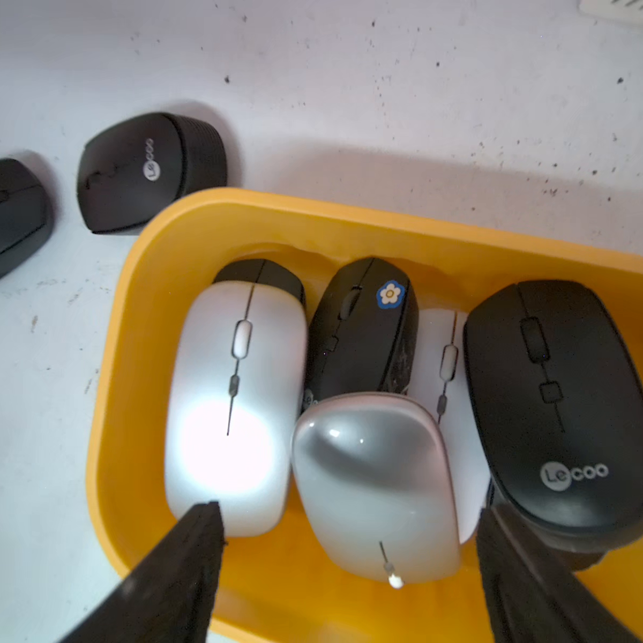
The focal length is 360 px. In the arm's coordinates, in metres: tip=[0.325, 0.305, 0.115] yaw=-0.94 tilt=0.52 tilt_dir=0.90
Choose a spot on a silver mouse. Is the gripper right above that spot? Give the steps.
Silver mouse: pixel (372, 479)
Where the gripper would land: (376, 474)
Offset right in the image ≈ -0.001 m
Offset up in the image ≈ -0.002 m
Image right, in the arm's axes = (cos(yaw), sin(yaw)) = (cos(-0.94), sin(-0.94)) = (0.590, -0.808)
Image up, in the arm's axes = (-sin(yaw), cos(yaw)) = (0.808, 0.590)
Move = offset right × image right + offset up × image up = -0.001 × (0.590, -0.808) + (-0.002) × (0.808, 0.590) = (-0.002, 0.000) m
Target = tip + move = (0.325, 0.305) + (-0.002, 0.000) = (0.323, 0.305) m
Distance to move = √((-0.002)² + 0.000²) = 0.002 m
Lined up (within 0.02 m)? 0.002 < 0.02, so yes
